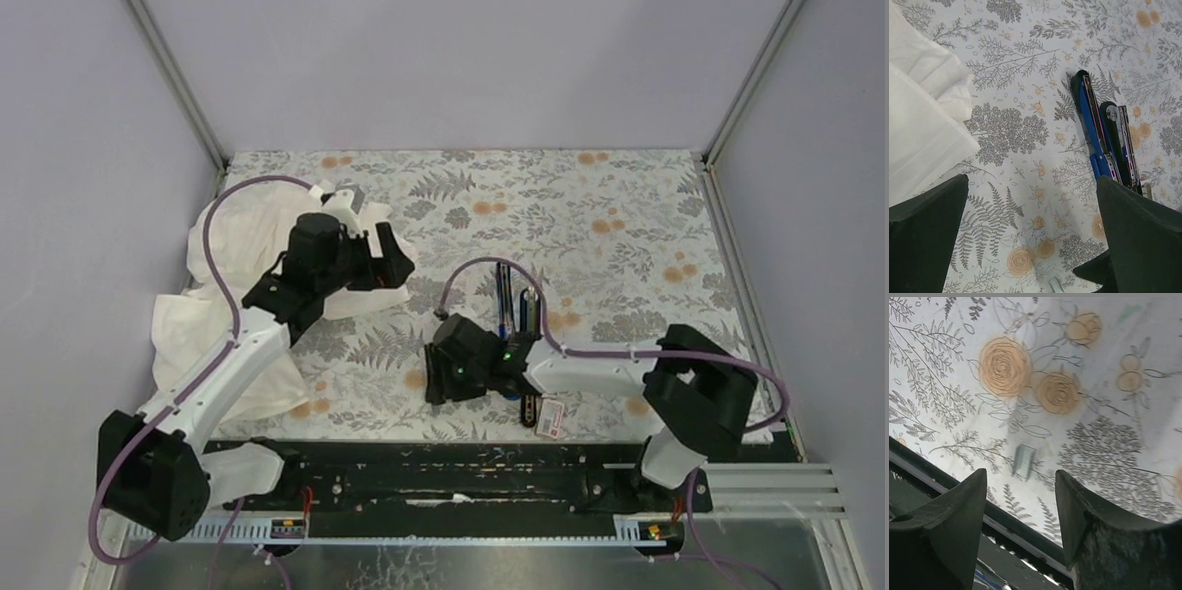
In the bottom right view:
### Determine the distance from pixel (1127, 450) to the black rail located at (898, 473). Give it in inches.
about 9.1 in

### please estimate depth for pixel (997, 360)
Give it in inches.
about 6.3 in

### Given pixel (1057, 520) and the black rail located at (898, 473), return the one closer to the camera.
pixel (1057, 520)

### For pixel (1127, 450) and pixel (889, 479), whose distance to the camera is larger?
pixel (889, 479)

### Next, the distance between pixel (1173, 489) and pixel (997, 360). Give it in inches.
about 5.5 in

### I need to know which of pixel (901, 509) and pixel (1053, 365) is farther from the camera.
pixel (901, 509)

### Give me the range from the camera to pixel (1173, 489). Give it in inches.
about 5.9 in

### Pixel (1053, 365) to pixel (1057, 520), how far in inches?
about 4.7 in

